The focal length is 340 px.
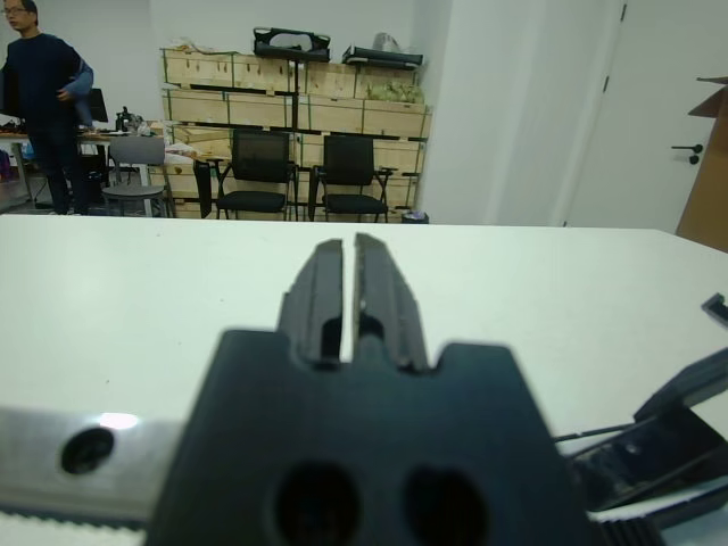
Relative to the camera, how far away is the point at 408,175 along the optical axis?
9.111 feet

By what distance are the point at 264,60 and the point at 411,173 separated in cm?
136.7

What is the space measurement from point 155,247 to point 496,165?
2.796m

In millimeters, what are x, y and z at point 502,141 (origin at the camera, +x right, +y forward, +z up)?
(1208, 2614, 1044)

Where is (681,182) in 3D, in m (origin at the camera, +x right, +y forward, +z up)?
(1.854, 1.805, 0.514)

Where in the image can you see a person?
(44,102)

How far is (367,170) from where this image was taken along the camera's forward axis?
7.994 ft

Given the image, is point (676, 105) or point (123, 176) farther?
point (123, 176)

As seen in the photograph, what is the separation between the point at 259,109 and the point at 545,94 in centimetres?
212.5

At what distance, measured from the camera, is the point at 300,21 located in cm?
271.2

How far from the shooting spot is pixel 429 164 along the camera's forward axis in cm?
267.1

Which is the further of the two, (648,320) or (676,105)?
(676,105)

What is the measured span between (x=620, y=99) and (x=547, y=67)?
0.541 metres

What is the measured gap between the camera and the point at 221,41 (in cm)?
271.5

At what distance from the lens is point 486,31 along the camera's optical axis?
2.315m

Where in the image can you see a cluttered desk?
(100, 139)

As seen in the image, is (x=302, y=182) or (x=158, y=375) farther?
(x=302, y=182)

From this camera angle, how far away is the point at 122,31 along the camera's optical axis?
9.227ft

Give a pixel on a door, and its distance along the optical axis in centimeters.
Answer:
(671, 114), 185.4 centimeters

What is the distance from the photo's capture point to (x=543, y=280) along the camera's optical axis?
0.449 metres
